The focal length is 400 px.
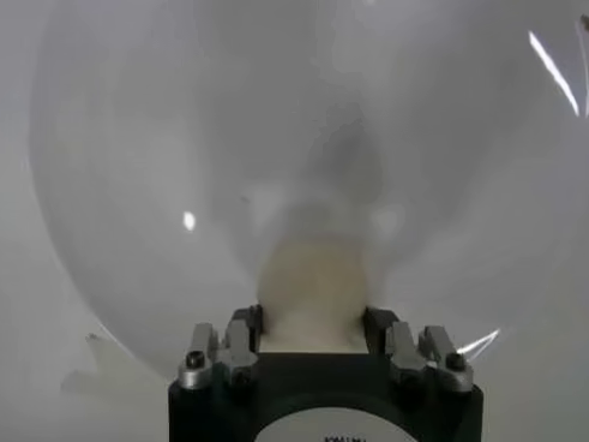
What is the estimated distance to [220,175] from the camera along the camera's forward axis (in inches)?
9.20

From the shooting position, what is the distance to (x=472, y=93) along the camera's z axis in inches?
9.40

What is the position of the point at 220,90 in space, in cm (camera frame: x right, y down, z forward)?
(-4.2, -7.4, 22.6)

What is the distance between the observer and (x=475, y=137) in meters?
0.243

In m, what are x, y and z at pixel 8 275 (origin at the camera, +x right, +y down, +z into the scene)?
(-0.172, 0.033, 0.237)

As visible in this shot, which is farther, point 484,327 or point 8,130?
point 484,327

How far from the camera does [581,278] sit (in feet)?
0.885

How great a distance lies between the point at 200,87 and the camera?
0.224 meters

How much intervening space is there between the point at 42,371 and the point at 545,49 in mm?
361

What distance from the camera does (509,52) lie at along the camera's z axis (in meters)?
0.232

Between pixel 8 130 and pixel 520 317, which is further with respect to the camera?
pixel 520 317

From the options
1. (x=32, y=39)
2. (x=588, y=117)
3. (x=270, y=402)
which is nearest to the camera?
(x=270, y=402)

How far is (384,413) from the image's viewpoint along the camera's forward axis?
0.130m

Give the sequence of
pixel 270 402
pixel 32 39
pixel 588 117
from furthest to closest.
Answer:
pixel 588 117 → pixel 32 39 → pixel 270 402

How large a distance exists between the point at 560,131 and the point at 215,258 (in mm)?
224

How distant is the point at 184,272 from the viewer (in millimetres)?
239

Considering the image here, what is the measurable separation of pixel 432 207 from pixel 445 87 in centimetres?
7.2

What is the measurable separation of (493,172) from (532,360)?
0.451 feet

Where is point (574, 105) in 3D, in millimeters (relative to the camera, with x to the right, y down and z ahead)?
(169, -70, 241)

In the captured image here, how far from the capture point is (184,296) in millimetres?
241

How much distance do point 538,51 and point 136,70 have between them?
0.751 feet

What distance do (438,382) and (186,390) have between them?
0.302 feet

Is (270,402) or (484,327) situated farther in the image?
(484,327)
